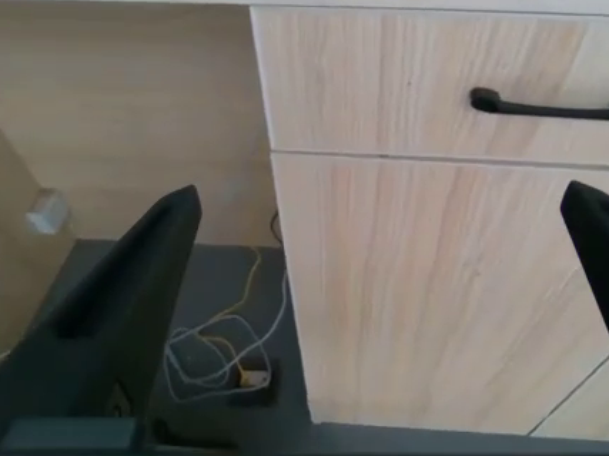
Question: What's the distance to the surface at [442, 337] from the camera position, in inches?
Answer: 25.7

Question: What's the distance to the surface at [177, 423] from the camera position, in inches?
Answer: 45.5

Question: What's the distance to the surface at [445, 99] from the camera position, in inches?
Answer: 13.1

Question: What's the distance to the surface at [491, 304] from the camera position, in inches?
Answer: 22.2

